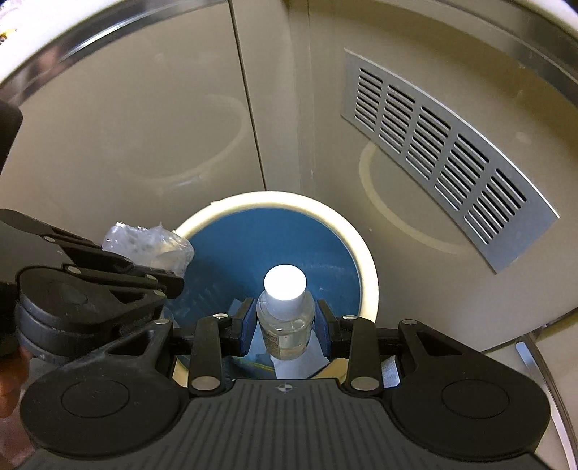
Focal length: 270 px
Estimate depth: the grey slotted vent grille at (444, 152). 17.9cm
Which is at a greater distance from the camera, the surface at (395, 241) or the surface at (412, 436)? The surface at (395, 241)
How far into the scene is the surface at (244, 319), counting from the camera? 10.8cm
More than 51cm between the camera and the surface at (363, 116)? No
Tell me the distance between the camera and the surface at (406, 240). 28.6cm
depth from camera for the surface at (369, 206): 32.6cm
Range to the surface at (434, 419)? 4.0cm
